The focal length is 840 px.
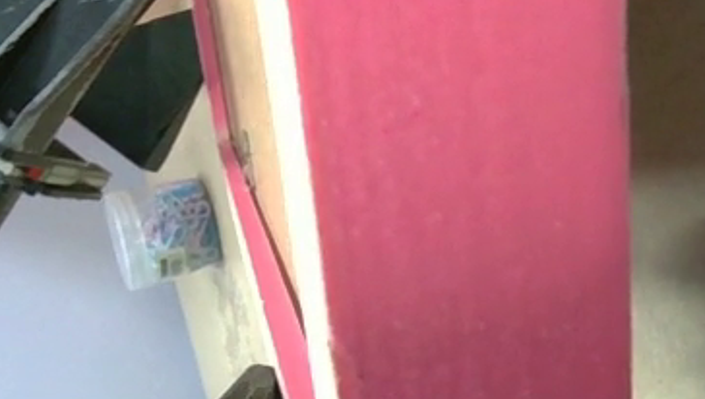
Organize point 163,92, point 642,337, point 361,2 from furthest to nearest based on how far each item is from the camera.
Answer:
point 163,92
point 642,337
point 361,2

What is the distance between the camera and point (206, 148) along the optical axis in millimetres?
492

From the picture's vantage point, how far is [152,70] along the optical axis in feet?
1.227

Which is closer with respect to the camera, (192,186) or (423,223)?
(423,223)

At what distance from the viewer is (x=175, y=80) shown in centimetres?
37.4

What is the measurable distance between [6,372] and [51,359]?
37mm

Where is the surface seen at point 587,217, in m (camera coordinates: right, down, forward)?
(0.017, 0.001, 0.060)

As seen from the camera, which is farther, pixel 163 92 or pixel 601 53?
pixel 163 92

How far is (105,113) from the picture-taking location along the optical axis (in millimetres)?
377

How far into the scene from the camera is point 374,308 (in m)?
0.060

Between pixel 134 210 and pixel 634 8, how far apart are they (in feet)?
1.307

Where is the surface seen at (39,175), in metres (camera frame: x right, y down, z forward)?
(-0.109, -0.008, 0.303)

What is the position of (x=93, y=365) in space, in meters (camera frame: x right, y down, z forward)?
(-0.224, 0.145, 0.731)

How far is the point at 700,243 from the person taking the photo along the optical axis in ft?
0.450

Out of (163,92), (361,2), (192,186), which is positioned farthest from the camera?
(192,186)

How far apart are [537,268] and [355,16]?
0.022 m

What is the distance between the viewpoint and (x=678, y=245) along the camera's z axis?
0.465 feet

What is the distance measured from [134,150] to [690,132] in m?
0.285

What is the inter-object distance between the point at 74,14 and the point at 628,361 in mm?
263

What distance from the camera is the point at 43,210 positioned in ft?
2.448

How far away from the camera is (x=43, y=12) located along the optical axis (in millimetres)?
288

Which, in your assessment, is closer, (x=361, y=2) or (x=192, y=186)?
(x=361, y=2)
